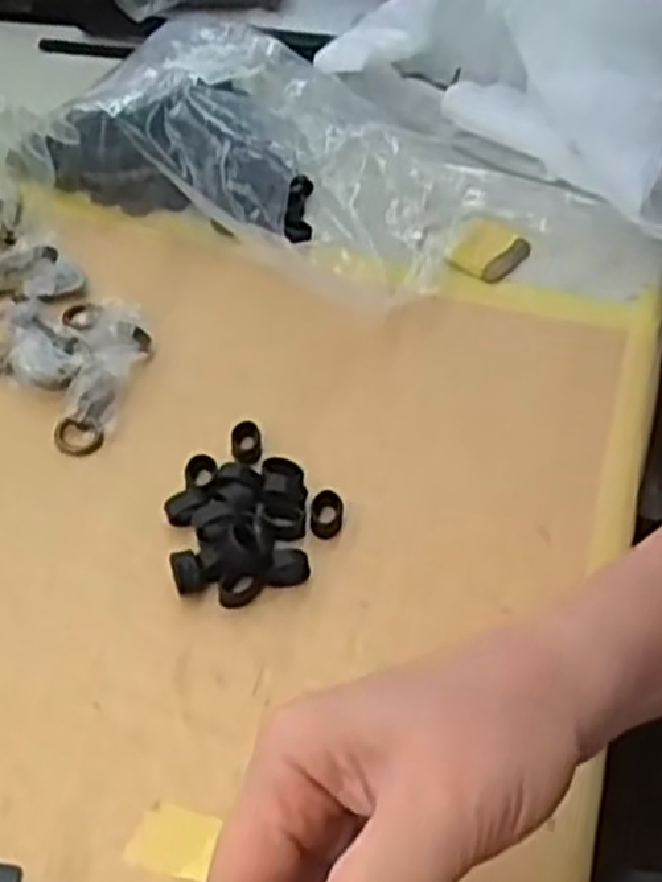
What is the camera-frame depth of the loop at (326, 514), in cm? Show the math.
Opposite edges: (328, 488), (328, 540)
Physical size across the view ≈ 2.3 cm
Size in pixels = 540 - 488 = 52 px
Focal length ≈ 1040 px
Distance from the camera = focal length · physical size / size in pixels = 1040 · 2.3 / 52 = 46.0 cm
